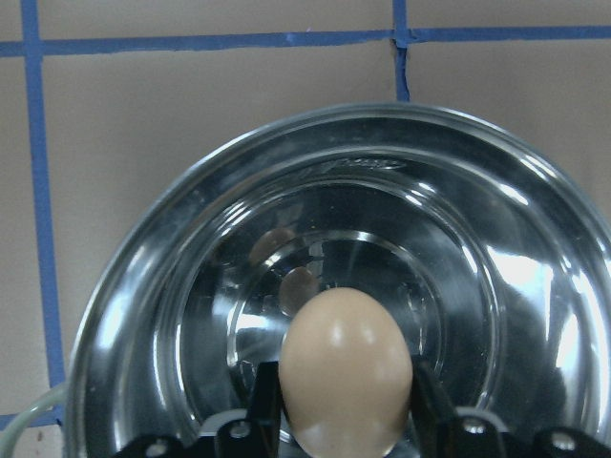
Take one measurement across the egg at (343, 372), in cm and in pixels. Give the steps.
Physical size: about 4.3 cm
Opposite edges: (279, 372), (411, 372)
Apparent size = 411 - 279 = 132 px
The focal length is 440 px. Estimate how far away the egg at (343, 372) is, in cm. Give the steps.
Depth = focal length * physical size / apparent size = 440 * 4.3 / 132 = 14.3 cm
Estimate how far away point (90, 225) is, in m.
0.29
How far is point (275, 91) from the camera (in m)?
0.30
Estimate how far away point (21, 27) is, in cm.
27.9
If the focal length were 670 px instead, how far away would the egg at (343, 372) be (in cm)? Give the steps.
Depth = focal length * physical size / apparent size = 670 * 4.3 / 132 = 21.8 cm
